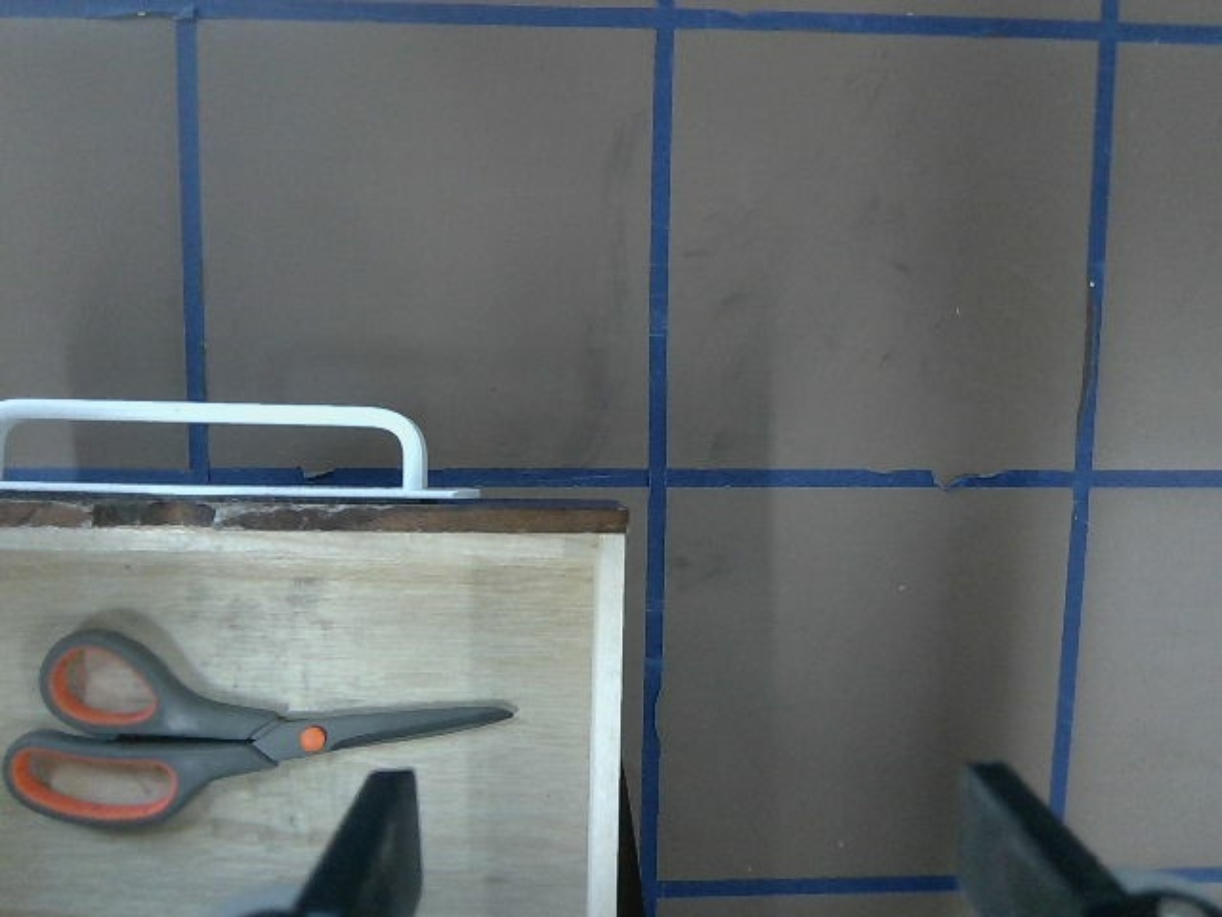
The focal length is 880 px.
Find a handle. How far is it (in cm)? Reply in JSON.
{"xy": [83, 782], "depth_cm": 35.9}
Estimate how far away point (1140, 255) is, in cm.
48.4
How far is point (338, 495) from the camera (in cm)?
31.7
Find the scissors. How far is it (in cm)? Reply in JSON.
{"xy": [159, 744], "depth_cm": 35.7}
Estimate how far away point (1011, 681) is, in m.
0.508
